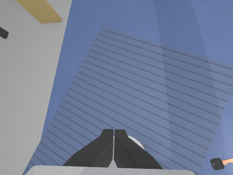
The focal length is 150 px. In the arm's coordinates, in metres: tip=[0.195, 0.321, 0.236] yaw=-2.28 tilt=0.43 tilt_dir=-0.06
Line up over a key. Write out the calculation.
Key: at (220, 163)
Where the gripper would land: (140, 132)
Gap right in the image ≈ 0.149 m
Gap up in the image ≈ -0.049 m
Image right, in the arm's axes = (cos(yaw), sin(yaw)) = (cos(-2.28), sin(-2.28)) = (-0.651, -0.759)
Image up, in the arm's axes = (-sin(yaw), cos(yaw)) = (0.759, -0.651)
Move = gap right × image right + gap up × image up = 0.149 × (-0.651, -0.759) + (-0.049) × (0.759, -0.651) = (-0.134, -0.081) m
New position = tip + move = (0.195, 0.321) + (-0.134, -0.081) = (0.061, 0.240) m
Distance to move = √((-0.134)² + (-0.081)²) = 0.157 m
Lined up already (within 0.02 m)? 0.157 ≥ 0.02, so no
